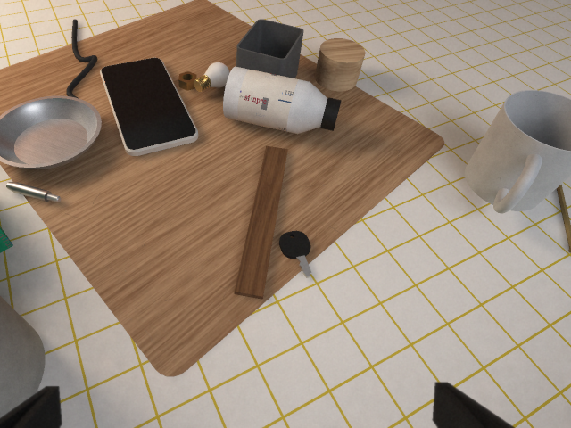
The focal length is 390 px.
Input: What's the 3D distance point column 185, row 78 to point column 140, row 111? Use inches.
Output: 3
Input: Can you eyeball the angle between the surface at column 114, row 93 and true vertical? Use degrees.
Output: 90
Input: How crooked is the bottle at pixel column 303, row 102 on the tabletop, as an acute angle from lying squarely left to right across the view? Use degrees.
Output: 13
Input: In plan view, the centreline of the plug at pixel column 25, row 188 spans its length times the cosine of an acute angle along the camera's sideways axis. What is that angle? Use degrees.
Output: 14
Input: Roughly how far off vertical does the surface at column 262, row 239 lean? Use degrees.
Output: 90
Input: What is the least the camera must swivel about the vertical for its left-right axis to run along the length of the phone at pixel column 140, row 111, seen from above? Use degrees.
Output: 64
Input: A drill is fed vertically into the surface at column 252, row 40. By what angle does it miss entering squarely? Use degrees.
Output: 90
